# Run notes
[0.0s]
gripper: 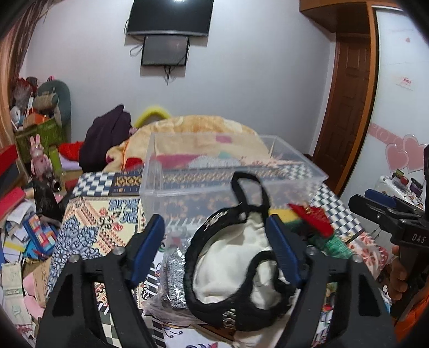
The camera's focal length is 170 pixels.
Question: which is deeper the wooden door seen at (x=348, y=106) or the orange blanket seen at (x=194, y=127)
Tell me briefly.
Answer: The wooden door is the farther one.

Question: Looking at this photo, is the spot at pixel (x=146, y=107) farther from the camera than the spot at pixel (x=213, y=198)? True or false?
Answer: True.

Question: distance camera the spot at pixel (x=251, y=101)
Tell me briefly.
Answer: Estimated at 1.65 m.

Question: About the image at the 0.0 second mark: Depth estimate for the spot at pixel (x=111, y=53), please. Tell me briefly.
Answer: About 1.02 m.

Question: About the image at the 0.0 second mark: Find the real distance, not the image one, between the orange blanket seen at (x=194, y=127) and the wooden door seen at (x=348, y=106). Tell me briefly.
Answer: I'd say 2.00 m.

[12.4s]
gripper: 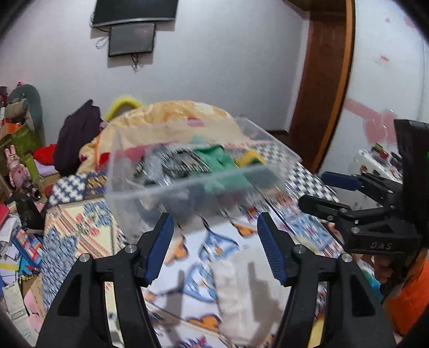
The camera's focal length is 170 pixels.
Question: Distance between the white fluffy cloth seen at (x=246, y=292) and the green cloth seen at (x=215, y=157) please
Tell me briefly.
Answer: That's roughly 0.18 m.

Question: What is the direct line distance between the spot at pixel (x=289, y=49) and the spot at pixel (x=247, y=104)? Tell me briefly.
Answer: Estimated: 1.01 m.

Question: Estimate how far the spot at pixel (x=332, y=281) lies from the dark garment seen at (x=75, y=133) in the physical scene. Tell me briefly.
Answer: Around 0.92 m, point to point.

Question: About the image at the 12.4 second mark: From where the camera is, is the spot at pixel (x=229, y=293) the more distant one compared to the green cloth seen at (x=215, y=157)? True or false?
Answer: False.

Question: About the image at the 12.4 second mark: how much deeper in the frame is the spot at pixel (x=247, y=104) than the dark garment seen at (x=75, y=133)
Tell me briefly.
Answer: The spot at pixel (x=247, y=104) sits 1.29 m further back.

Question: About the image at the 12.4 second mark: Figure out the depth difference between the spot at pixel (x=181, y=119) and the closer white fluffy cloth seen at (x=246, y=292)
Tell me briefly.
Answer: It's 0.65 m farther away.

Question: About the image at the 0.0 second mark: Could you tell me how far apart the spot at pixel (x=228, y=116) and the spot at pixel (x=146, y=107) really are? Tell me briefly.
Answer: ~0.83 m

